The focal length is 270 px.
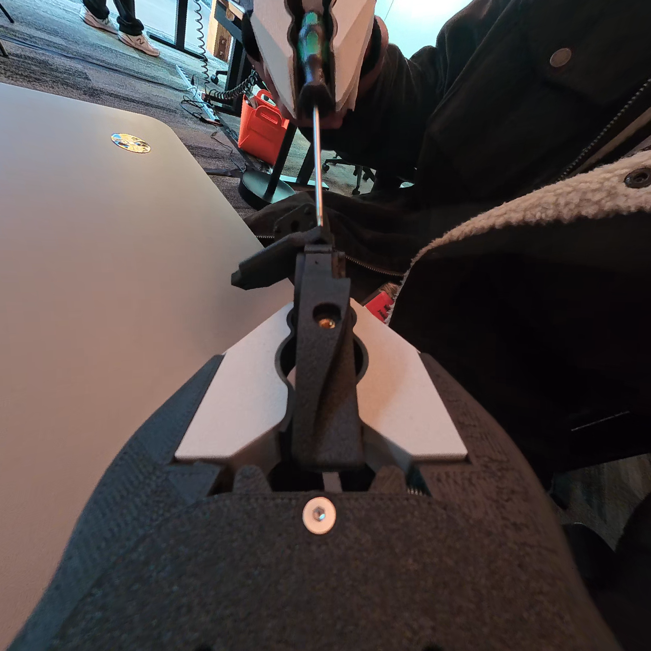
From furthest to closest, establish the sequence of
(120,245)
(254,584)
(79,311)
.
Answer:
1. (120,245)
2. (79,311)
3. (254,584)

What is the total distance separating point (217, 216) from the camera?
0.29m

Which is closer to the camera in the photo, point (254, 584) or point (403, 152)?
point (254, 584)

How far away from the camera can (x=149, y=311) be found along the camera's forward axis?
0.625 feet

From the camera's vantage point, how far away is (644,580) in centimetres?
18.3

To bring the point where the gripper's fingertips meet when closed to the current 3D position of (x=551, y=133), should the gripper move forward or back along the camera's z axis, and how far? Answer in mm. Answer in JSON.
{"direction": "forward", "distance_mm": 93}

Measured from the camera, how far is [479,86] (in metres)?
0.28

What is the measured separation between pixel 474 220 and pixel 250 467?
10.99 inches

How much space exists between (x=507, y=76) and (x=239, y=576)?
40.3cm

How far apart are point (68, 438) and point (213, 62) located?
4366 millimetres

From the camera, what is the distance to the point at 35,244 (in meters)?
0.18

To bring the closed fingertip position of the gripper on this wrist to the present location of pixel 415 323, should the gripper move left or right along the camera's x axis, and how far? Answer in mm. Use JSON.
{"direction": "right", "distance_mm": 105}

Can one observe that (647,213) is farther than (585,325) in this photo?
No

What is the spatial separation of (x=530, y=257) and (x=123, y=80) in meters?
2.79

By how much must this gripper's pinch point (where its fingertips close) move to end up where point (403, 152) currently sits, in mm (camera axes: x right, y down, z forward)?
(109, -226, 227)

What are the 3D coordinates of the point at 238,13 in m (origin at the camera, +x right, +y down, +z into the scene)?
(-0.527, -1.890, 1.654)

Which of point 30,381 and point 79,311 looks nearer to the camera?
point 30,381

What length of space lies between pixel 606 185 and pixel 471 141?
0.535 ft

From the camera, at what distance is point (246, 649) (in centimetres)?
3.7

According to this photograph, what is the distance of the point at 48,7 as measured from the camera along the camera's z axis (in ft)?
6.64

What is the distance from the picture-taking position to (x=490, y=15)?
0.951 feet

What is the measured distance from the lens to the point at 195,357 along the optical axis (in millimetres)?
186

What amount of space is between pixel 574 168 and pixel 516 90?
9.9 cm

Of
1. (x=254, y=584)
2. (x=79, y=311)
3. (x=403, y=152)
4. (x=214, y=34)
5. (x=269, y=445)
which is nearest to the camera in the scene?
(x=254, y=584)

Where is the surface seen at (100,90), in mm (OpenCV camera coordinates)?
(-1359, -1418, 1650)

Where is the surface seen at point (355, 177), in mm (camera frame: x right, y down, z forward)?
(322, -1576, 2901)

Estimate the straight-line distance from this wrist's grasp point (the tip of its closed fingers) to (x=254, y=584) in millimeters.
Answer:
124
